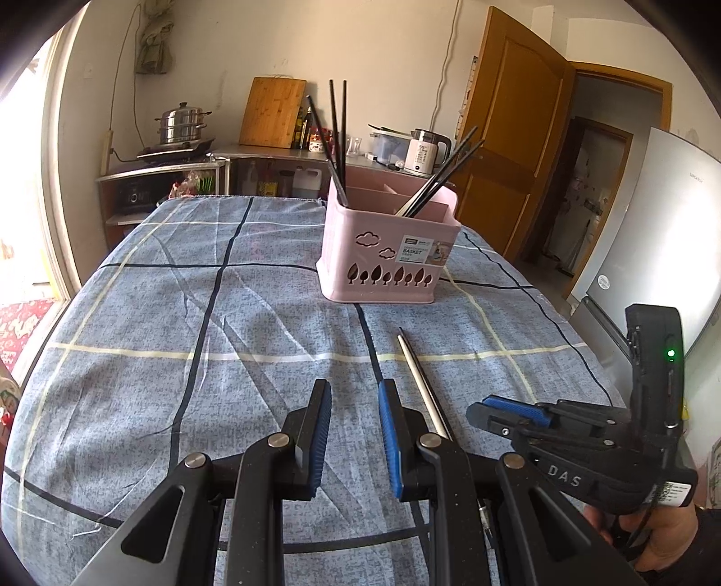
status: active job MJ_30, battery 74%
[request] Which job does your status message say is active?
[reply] The active job is MJ_30.
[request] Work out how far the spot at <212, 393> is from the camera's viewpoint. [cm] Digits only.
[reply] 19.1
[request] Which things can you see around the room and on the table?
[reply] I can see a pink basket holding sticks, two more sticks on the table, a metal pot, a wooden board, a kettle, a wooden door, a silver fridge and a hand holding a gripper device.
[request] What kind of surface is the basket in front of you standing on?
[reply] It is standing on a table covered with a blue-grey cloth with dark and pale yellow lines.
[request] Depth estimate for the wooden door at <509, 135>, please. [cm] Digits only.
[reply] 118.6
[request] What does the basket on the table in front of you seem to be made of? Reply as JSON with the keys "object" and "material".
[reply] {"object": "basket", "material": "plastic"}
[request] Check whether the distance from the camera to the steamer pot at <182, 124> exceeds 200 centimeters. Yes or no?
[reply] no
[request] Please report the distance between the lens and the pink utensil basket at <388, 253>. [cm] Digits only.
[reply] 29.6
